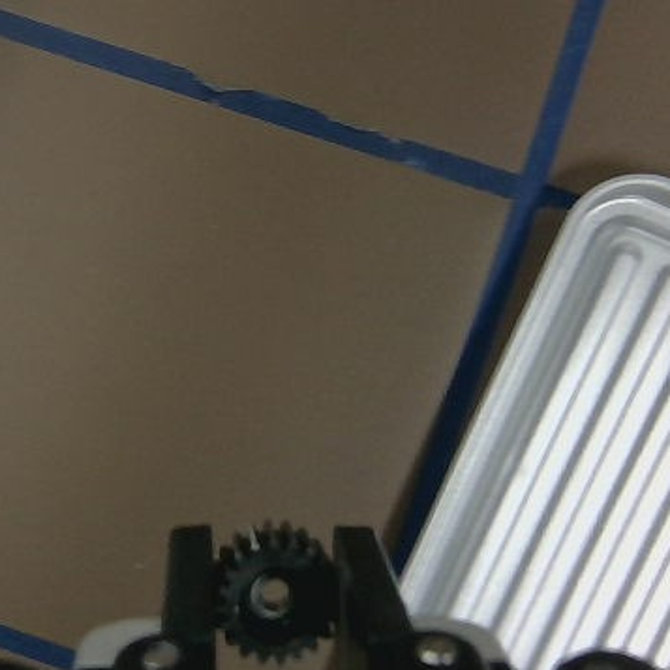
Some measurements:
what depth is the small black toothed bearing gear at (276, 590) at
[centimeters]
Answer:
14.2 centimetres
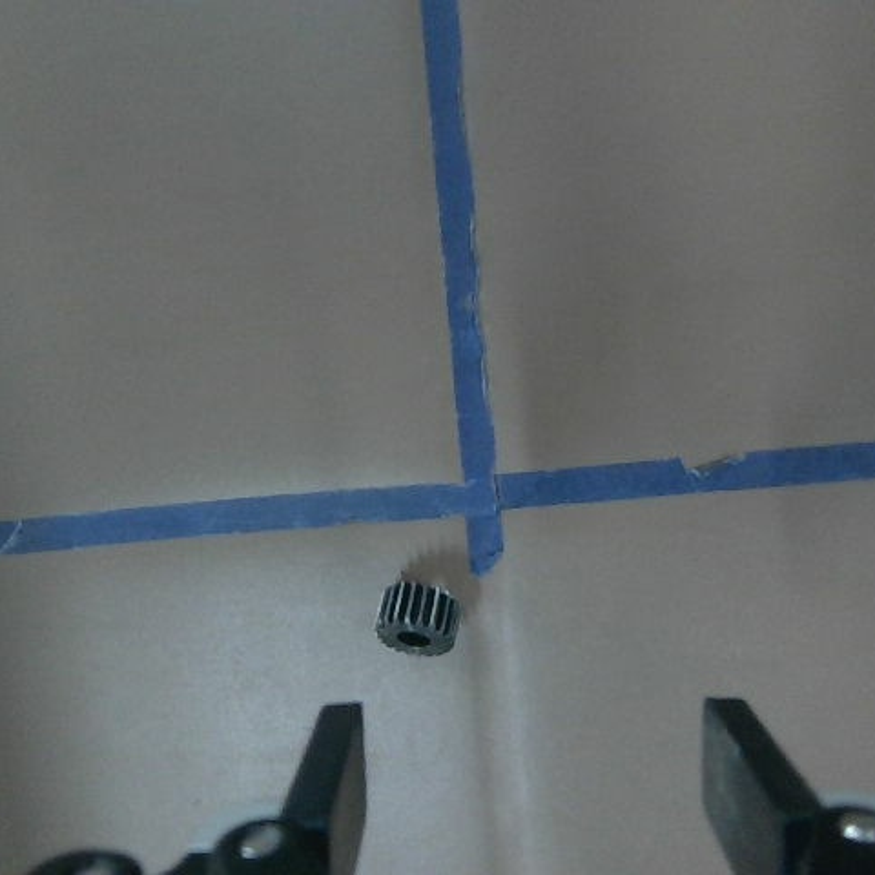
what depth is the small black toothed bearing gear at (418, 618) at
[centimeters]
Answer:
22.7 centimetres
